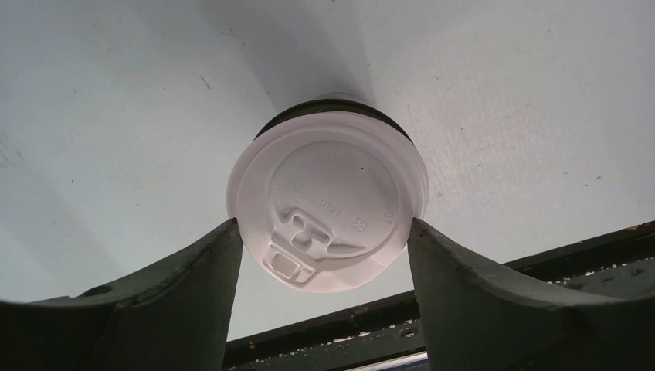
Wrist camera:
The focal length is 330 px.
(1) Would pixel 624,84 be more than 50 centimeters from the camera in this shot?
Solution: No
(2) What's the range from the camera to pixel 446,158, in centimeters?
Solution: Its depth is about 25.1 centimeters.
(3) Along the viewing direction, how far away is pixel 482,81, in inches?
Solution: It's roughly 8.9 inches from the lens.
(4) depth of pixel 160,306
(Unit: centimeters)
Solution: About 7.4 centimeters.
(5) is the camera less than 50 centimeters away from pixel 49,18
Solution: Yes
